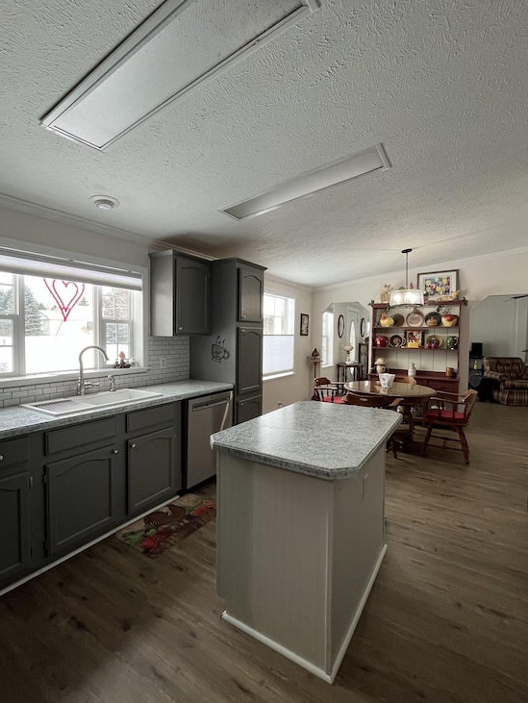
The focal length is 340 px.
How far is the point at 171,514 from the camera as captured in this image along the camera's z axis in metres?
2.64

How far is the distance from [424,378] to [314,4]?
219 inches

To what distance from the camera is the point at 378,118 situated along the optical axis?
6.06 feet

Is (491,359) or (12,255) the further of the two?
(491,359)

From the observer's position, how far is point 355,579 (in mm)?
1710

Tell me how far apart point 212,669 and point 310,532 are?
720mm

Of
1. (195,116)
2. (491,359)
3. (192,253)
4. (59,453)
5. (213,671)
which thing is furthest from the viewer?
(491,359)

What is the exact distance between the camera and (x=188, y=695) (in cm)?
132

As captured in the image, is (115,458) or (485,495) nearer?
(115,458)

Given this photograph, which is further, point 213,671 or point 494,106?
point 494,106

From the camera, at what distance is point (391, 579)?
6.67 ft

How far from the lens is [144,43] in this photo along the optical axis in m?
1.22

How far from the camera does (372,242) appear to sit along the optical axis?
14.1 ft

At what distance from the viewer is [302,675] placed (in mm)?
1433

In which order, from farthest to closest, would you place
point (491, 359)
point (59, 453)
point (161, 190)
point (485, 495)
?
point (491, 359)
point (485, 495)
point (161, 190)
point (59, 453)

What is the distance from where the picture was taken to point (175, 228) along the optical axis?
122 inches

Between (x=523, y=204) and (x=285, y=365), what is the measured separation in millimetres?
3685

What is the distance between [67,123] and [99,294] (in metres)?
1.65

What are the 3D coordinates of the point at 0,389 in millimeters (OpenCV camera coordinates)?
(-1819, 263, 2258)

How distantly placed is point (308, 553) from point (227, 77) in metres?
2.05

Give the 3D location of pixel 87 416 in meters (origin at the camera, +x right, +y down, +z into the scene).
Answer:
(-1.12, 0.41, 2.09)

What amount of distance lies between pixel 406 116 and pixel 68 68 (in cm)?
163

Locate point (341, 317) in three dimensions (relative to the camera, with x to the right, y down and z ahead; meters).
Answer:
(1.87, -0.83, 8.38)
